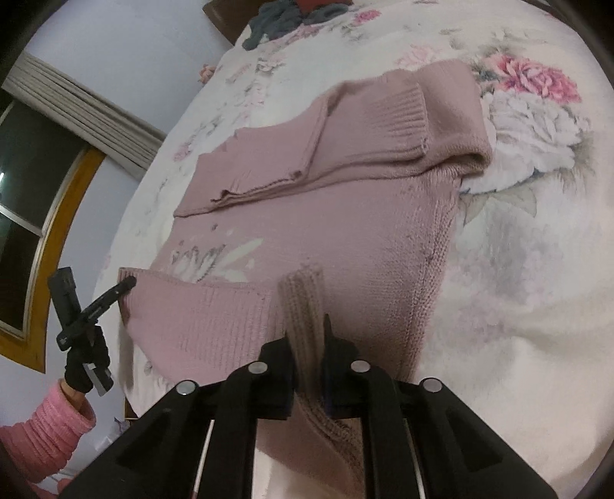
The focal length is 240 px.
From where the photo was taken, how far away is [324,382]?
0.074 metres

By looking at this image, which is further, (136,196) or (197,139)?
(136,196)

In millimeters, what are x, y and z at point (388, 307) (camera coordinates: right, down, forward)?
(45, 26, 125)

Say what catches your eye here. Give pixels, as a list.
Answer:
- pink sleeve [46, 433]

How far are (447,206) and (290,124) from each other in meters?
0.248

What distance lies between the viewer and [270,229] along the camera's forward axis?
227mm

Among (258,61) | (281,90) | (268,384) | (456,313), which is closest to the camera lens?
(268,384)

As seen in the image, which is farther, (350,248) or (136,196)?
(136,196)

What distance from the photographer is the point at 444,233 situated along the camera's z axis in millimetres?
116

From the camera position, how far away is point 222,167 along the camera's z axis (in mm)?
363

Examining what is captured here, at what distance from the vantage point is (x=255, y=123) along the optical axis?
0.395m

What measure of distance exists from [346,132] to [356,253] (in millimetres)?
142

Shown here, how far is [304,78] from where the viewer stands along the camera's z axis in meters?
0.376

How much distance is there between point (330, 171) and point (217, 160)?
0.961 feet

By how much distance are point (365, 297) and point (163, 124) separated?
1.770 m

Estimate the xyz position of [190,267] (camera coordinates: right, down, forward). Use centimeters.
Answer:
(-15.8, 0.8, 29.2)

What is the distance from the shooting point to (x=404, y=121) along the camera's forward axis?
0.170 m

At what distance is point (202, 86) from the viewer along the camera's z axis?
53.74 inches
